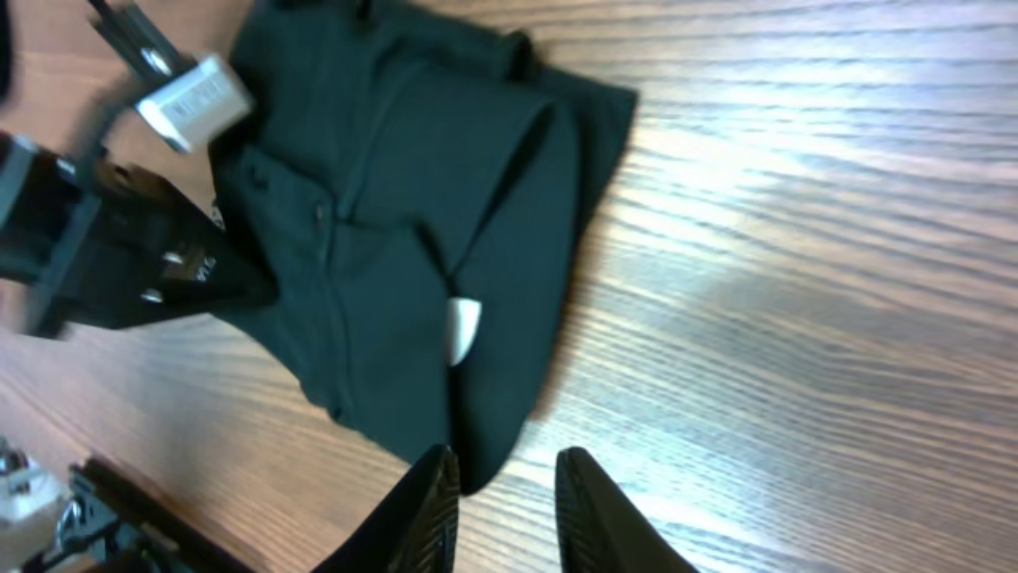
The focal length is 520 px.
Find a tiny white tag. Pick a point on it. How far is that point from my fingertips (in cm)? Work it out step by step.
Where the fingertips would meet: at (503, 474), depth ≈ 9.5 cm
Tiny white tag: at (465, 307), depth ≈ 23.2 cm
Ahead = object depth - fingertip depth = 23.2 - 9.5 = 13.7 cm
Right of the fingertips ≈ -1.7 cm
Down from the fingertips ≈ -2.4 cm
Distance = √(ahead² + right² + down²) = √(13.7² + (-1.7)² + (-2.4)²) = 14.0 cm
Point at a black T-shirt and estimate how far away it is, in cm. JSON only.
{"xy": [411, 172], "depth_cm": 22.3}
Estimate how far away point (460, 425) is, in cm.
23.9
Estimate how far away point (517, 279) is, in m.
0.22
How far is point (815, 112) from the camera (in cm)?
18.9
